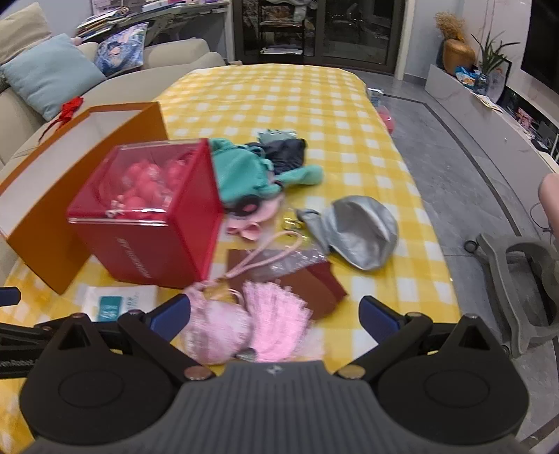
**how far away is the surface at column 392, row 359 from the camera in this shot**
62mm

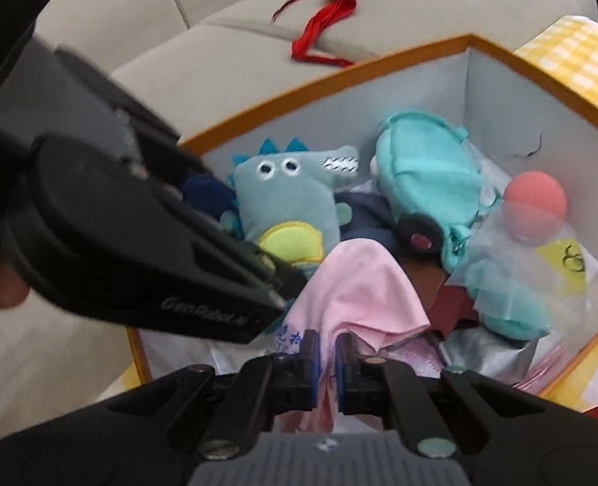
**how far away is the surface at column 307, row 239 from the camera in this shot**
167mm

